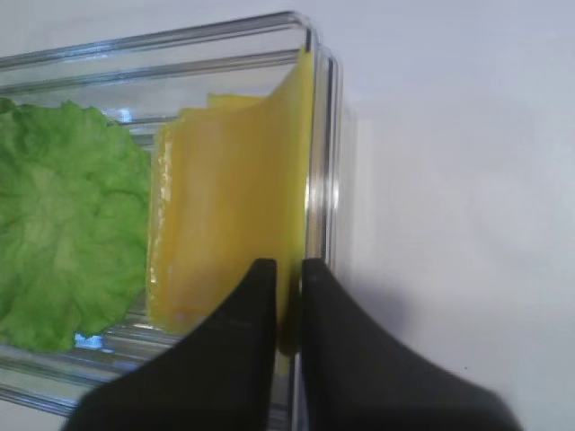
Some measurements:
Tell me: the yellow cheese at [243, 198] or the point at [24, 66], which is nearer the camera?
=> The yellow cheese at [243, 198] is nearer.
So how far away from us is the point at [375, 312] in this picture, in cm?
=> It's roughly 18.5 cm from the lens.
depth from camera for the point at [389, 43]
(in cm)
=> Roughly 19.6 cm from the viewpoint.
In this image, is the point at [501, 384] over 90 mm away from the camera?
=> Yep
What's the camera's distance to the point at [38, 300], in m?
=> That's 0.208 m.
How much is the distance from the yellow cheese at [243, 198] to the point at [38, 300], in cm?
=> About 12.0 cm.
